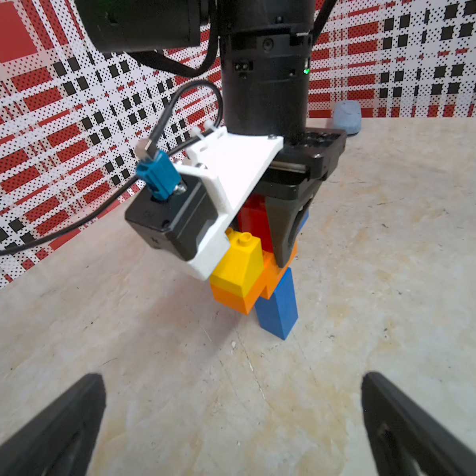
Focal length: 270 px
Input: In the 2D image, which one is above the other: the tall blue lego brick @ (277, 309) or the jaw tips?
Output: The tall blue lego brick @ (277, 309).
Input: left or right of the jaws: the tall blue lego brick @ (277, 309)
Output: Right.
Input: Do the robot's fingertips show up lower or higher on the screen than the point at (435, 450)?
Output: Higher.
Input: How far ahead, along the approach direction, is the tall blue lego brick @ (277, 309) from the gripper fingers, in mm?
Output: About 140 mm.
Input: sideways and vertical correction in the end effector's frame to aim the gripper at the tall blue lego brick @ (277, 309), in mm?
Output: Right 47 mm, then down 92 mm.
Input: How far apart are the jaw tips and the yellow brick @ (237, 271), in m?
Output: About 0.094 m.
